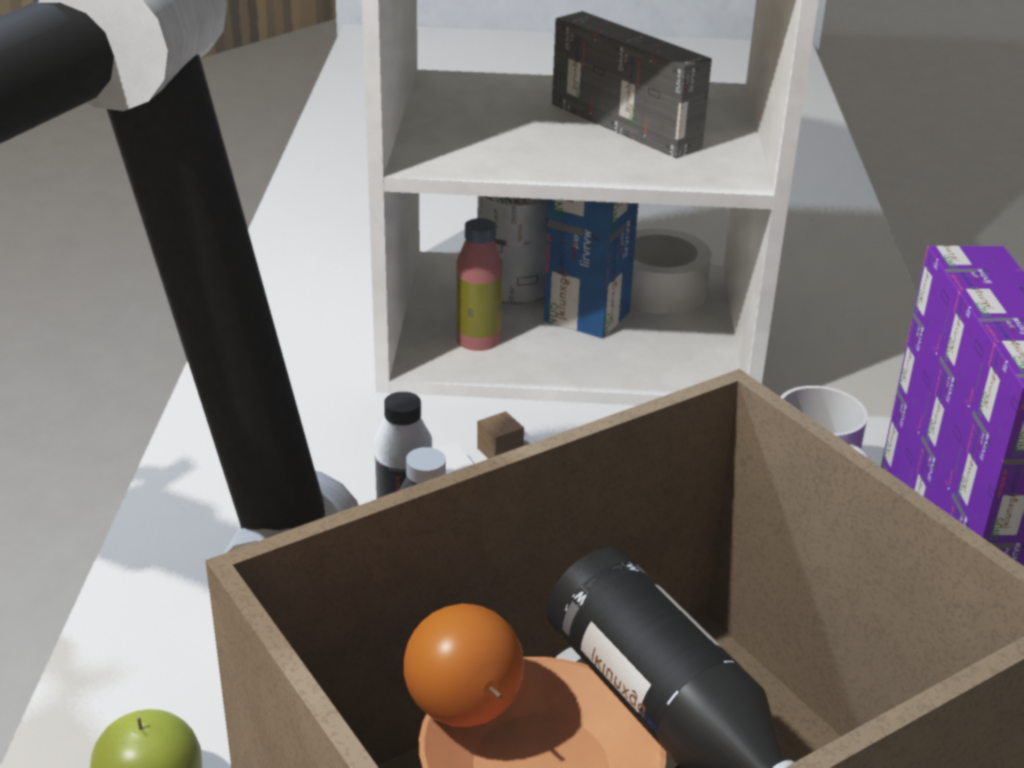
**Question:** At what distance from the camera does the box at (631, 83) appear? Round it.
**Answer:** ~127 centimetres

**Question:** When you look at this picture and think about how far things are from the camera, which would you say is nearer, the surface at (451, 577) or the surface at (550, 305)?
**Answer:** The surface at (451, 577)

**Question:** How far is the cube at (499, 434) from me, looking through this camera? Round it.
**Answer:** ~122 centimetres

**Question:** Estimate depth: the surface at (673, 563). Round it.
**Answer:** ~102 centimetres

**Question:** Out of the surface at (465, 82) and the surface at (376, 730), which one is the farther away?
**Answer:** The surface at (465, 82)

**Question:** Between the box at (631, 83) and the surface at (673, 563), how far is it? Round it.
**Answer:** ~48 centimetres

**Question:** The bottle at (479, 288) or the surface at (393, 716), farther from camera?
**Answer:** The bottle at (479, 288)

